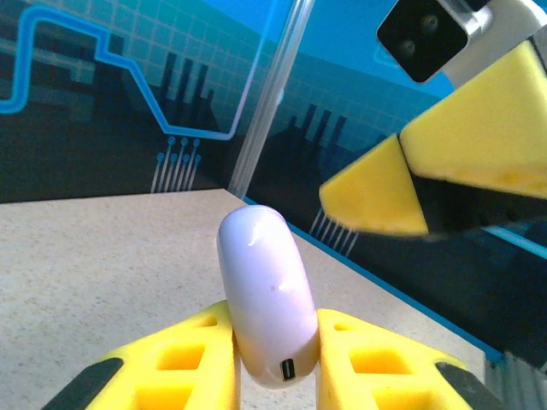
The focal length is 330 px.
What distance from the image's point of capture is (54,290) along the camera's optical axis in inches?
15.37

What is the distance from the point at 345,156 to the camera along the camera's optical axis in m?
0.805

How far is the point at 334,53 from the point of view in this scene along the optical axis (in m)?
0.798

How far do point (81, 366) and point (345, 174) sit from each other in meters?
0.317

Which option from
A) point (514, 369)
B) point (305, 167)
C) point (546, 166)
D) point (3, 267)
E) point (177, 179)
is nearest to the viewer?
point (546, 166)

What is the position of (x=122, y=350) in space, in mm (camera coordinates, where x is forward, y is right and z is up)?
(66, -30, -29)

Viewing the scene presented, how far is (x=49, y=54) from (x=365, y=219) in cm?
52.9

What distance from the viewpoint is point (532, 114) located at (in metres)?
0.083

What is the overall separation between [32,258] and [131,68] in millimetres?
350

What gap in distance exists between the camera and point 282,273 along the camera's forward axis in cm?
7.5

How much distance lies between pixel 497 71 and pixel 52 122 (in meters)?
0.600

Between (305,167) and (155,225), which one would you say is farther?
(305,167)

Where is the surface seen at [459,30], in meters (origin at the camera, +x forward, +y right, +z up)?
(0.157, 0.089, 0.083)

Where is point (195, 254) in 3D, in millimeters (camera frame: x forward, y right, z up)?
(572, -134, -87)

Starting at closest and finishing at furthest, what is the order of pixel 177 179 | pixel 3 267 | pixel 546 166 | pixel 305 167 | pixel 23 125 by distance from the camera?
pixel 546 166 < pixel 3 267 < pixel 23 125 < pixel 177 179 < pixel 305 167

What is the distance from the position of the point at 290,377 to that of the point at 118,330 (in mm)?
364

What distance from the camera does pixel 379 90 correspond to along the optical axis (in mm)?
750

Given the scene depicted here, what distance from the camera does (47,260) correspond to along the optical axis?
432 mm

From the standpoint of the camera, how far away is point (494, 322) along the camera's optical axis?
2.154 ft

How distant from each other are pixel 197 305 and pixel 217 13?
566mm

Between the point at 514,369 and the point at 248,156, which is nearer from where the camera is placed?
the point at 514,369

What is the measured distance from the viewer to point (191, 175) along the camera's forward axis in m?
0.816

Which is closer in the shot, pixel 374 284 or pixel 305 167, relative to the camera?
pixel 374 284
